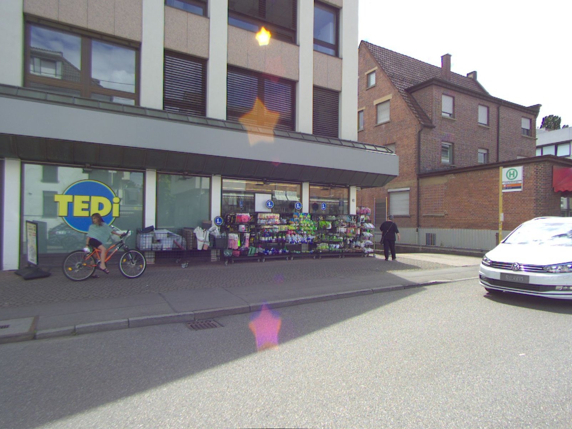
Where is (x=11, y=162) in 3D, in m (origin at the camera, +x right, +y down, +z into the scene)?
(-6.42, -1.16, 8.07)

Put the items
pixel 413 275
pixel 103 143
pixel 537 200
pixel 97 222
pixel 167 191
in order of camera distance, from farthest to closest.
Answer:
pixel 537 200 > pixel 167 191 > pixel 413 275 > pixel 103 143 > pixel 97 222

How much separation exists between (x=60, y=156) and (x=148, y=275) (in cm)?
338

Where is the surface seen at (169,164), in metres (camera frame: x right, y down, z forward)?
(-3.15, -1.29, 9.40)

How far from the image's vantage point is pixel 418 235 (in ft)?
70.8

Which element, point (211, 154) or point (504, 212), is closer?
point (211, 154)

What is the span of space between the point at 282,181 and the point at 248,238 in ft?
11.0

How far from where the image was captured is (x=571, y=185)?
52.3 feet

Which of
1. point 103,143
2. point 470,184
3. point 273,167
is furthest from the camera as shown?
point 470,184

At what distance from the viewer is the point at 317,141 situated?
11.5 metres

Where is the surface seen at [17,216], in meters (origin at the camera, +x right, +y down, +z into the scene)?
(-6.34, 0.06, 8.15)

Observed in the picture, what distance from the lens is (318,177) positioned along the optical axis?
11.9 m

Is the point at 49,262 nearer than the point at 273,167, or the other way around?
the point at 49,262

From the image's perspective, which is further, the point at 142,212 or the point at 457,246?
the point at 457,246

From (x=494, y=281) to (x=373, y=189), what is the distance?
17.9 m

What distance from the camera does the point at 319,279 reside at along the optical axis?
845 centimetres

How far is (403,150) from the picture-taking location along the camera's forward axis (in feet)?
74.7

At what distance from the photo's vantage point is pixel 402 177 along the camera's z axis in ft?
74.9

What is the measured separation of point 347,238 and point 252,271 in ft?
15.9

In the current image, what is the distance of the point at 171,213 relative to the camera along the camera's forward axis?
1008 centimetres

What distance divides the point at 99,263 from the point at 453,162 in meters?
22.5

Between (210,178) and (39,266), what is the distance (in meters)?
4.82

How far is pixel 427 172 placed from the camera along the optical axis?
20941 millimetres
